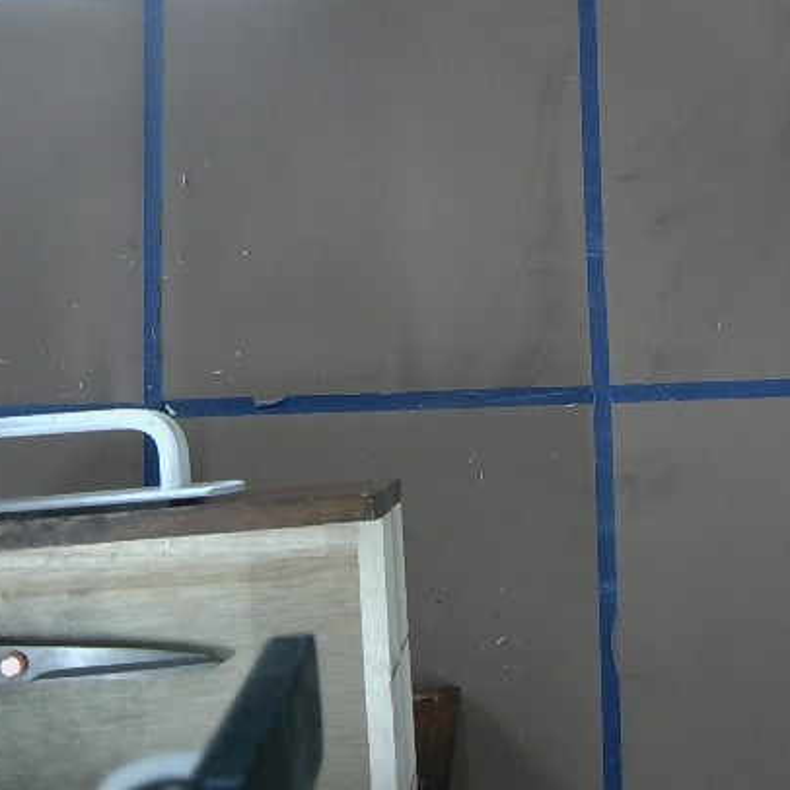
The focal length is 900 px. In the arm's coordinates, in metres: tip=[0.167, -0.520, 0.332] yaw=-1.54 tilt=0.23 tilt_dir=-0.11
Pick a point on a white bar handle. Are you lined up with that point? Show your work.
White bar handle: at (154, 425)
Spot straight below the gripper: (530, 508)
Error right in the image ≈ -0.192 m
Error up in the image ≈ 0.049 m
Image right, in the arm's axes = (cos(yaw), sin(yaw)) = (cos(-1.54), sin(-1.54)) = (0.031, -1.000)
Image up, in the arm's axes = (-sin(yaw), cos(yaw)) = (1.000, 0.031)
Move = error right × image right + error up × image up = -0.192 × (0.031, -1.000) + 0.049 × (1.000, 0.031) = (0.043, 0.194) m
Target = tip + move = (0.167, -0.520) + (0.043, 0.194) = (0.210, -0.326) m
Distance to move = √(0.043² + 0.194²) = 0.199 m
Lined up (within 0.02 m)? 0.199 ≥ 0.02, so no
